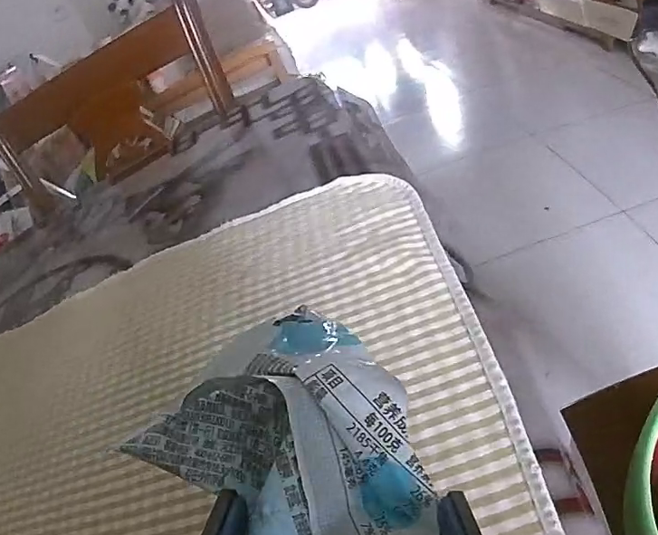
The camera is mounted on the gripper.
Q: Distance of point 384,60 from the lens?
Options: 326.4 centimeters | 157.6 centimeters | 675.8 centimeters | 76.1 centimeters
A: 326.4 centimeters
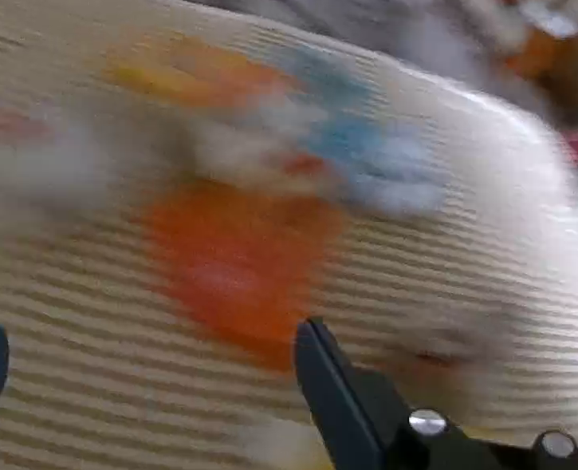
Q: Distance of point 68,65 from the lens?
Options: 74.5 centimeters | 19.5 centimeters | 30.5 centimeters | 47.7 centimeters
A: 30.5 centimeters
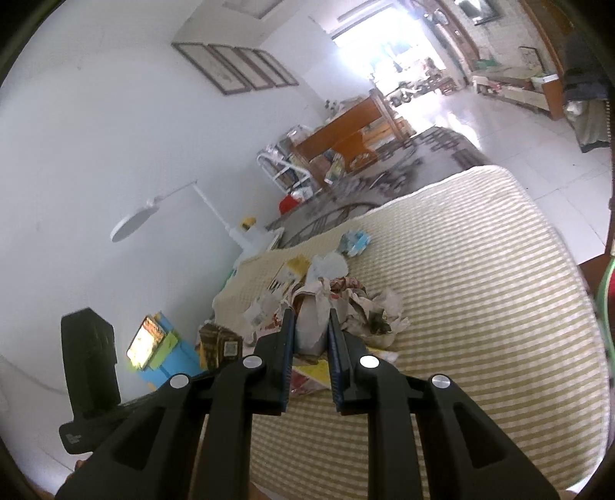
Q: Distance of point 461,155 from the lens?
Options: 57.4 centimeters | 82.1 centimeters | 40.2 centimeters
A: 40.2 centimeters
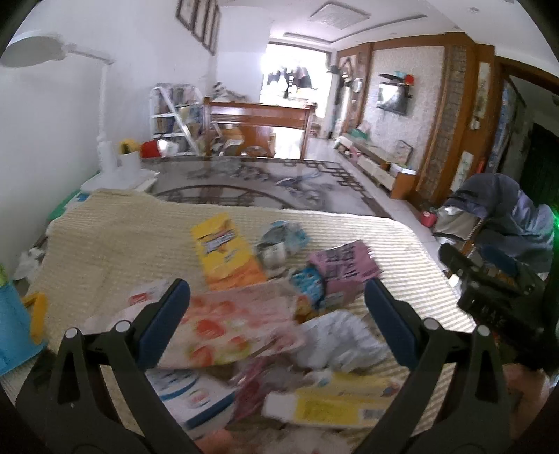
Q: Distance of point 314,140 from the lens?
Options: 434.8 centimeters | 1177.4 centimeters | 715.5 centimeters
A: 434.8 centimeters
